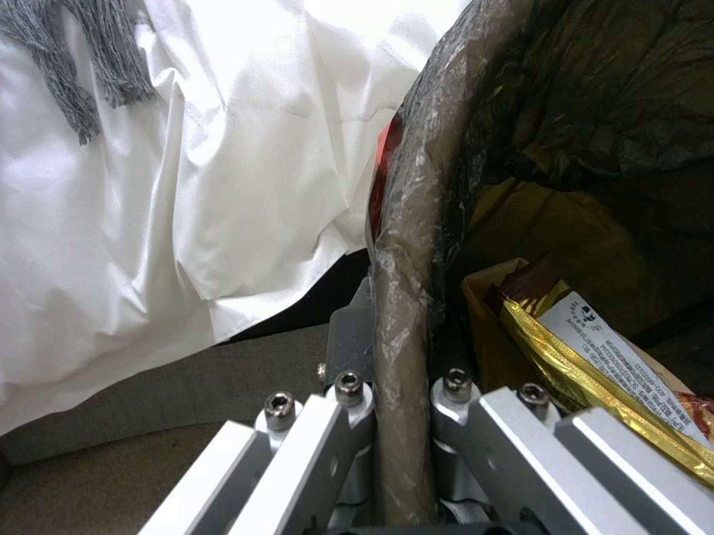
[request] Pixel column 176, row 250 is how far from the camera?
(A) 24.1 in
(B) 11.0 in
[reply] (B)
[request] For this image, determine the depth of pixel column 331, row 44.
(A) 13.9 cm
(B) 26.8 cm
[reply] (B)
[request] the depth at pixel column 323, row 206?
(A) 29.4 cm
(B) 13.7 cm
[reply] (A)
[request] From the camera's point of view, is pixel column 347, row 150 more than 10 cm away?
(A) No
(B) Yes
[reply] (B)
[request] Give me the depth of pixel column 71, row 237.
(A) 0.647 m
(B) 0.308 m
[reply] (B)
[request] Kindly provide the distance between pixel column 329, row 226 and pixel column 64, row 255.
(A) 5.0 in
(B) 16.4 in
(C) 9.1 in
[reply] (C)
